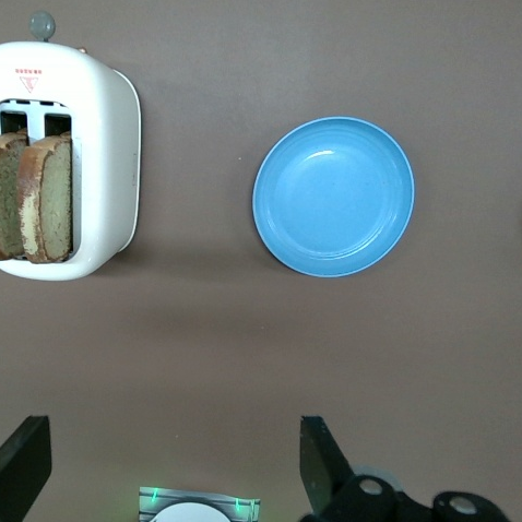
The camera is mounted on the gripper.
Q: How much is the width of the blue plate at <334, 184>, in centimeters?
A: Close to 19.7 centimeters.
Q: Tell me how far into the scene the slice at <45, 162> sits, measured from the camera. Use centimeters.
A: Looks like 33.6 centimeters.
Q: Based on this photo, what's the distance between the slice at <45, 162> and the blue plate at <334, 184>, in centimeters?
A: Roughly 35.5 centimeters in a straight line.
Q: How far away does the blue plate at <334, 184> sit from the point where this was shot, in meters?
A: The depth is 0.536 meters.
